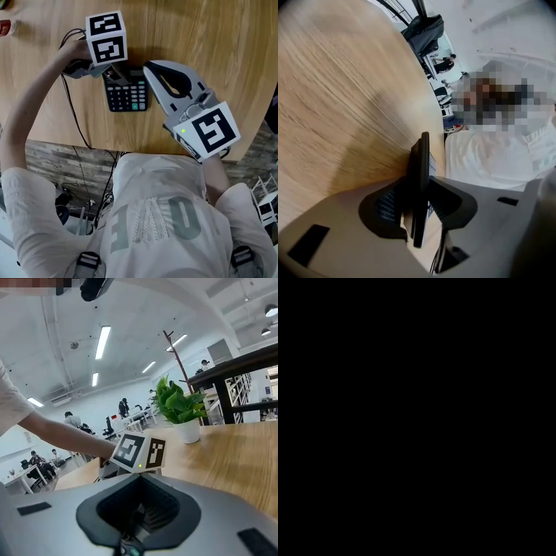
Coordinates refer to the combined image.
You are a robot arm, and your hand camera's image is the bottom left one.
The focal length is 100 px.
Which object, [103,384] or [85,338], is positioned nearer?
[85,338]

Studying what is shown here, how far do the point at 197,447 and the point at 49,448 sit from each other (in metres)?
6.783

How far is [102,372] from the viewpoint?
5548mm

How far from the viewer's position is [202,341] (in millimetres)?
3816

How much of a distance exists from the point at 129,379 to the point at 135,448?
688.4cm

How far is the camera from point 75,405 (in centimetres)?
533.5

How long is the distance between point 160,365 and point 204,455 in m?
6.880

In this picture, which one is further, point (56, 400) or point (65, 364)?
point (56, 400)

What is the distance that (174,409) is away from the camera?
0.374 m

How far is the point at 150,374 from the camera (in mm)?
6825

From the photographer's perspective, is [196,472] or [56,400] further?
[56,400]

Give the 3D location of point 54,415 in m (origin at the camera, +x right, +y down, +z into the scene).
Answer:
(-4.702, -0.159, 4.766)

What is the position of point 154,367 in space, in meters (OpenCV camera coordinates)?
(1.048, -3.329, 6.489)

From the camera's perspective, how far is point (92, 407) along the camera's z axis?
569.5cm

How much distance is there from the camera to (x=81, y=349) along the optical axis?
10.149 feet

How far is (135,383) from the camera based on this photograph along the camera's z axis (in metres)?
6.854

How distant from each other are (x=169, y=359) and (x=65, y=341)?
5.248m
